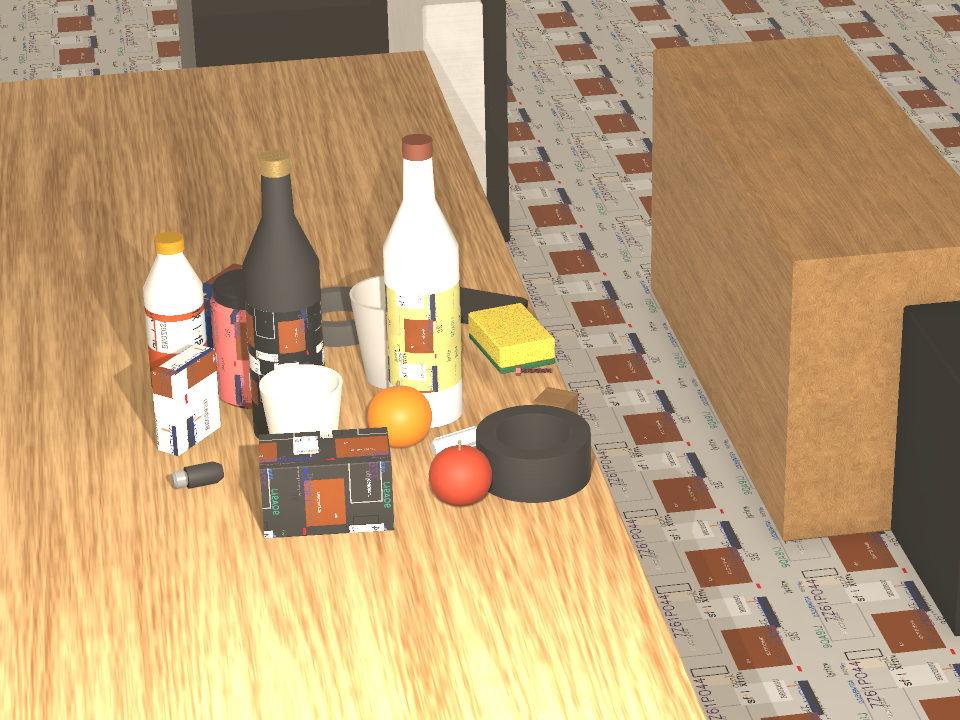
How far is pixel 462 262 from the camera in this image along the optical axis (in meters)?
3.012

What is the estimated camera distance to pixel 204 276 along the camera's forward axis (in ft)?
9.817

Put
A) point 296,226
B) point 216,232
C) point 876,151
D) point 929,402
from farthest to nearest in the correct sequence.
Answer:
point 876,151
point 929,402
point 216,232
point 296,226

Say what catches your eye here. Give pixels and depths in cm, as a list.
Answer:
- sponge (511, 338): 276.2 cm
- plug (198, 475): 254.0 cm

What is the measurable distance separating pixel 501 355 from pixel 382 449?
32.4 centimetres

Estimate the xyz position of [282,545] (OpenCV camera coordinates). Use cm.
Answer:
(-18.6, 17.5, 244.9)

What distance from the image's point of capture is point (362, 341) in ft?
8.911

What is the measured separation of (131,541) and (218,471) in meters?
0.129

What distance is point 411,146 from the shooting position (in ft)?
8.329

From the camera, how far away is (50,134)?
3.397 meters

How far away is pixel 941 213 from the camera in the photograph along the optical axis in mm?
3764

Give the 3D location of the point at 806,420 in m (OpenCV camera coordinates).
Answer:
(0.470, 0.087, 3.742)

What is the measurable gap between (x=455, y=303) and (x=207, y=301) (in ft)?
0.973

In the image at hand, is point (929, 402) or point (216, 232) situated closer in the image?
point (216, 232)

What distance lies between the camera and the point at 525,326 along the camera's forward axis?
278.7 cm

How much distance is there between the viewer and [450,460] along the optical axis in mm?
2482

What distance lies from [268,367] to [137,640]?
1.248 ft

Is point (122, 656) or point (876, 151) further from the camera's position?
point (876, 151)
